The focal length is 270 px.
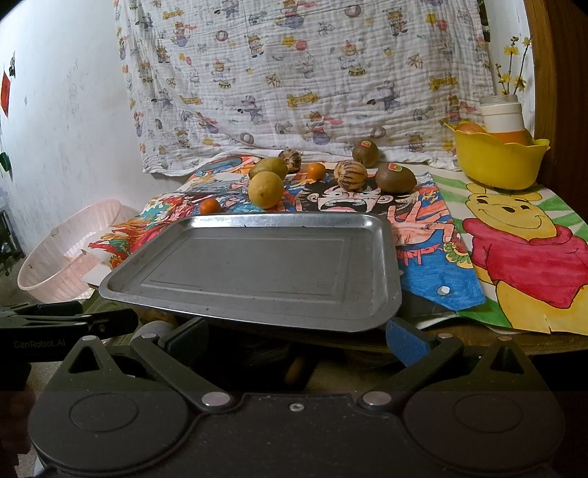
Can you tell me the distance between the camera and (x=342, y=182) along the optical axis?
0.427 metres

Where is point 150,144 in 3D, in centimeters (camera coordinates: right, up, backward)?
(-46.5, 34.7, -73.2)

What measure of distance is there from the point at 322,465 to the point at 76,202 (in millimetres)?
1582

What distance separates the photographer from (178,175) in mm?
742

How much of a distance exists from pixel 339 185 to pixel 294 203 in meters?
0.083

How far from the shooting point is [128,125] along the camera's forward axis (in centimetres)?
73.5

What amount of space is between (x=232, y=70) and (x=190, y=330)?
654 millimetres

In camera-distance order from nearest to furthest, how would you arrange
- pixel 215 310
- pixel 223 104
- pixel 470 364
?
pixel 470 364 → pixel 215 310 → pixel 223 104

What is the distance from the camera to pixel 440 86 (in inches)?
17.16

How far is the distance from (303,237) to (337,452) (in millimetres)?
290

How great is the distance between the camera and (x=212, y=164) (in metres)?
0.651

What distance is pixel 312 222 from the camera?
346 mm

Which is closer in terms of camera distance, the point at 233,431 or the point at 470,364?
the point at 233,431

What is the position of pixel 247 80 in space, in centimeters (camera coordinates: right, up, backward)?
(-11.7, 40.5, -54.5)

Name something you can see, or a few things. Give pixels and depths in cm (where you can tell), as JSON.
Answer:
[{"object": "yellow lemon", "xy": [265, 189], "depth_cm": 39.3}, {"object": "empty metal tray", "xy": [257, 268], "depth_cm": 27.9}, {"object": "green pear", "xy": [268, 168]}, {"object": "yellow bowl", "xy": [496, 158], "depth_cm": 34.3}]

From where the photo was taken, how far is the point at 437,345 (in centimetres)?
8.3

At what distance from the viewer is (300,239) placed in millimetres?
321
